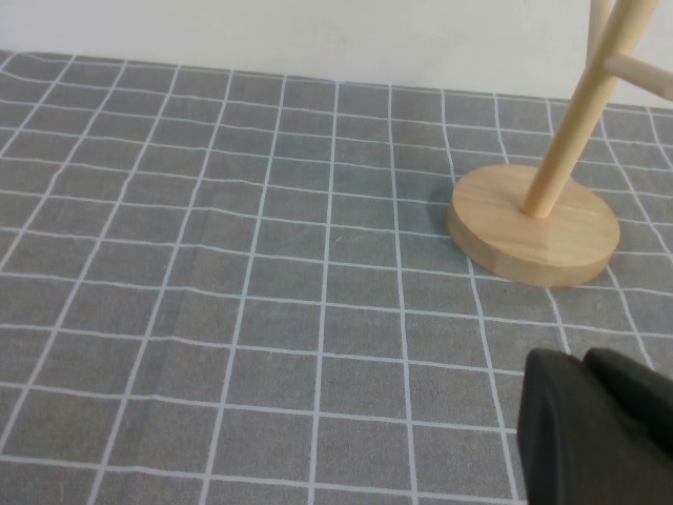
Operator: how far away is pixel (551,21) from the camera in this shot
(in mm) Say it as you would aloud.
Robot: five hundred eighty-two millimetres
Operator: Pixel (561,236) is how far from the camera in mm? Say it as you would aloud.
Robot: four hundred fifty-five millimetres
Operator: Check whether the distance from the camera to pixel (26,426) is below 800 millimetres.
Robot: yes
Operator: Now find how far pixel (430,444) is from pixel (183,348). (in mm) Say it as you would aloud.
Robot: one hundred fifty-one millimetres
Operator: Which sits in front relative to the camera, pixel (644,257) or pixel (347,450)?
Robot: pixel (347,450)
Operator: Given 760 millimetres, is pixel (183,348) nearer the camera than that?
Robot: yes
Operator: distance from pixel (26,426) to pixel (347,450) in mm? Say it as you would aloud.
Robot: one hundred sixty-six millimetres
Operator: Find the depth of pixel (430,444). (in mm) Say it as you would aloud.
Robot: three hundred forty-two millimetres
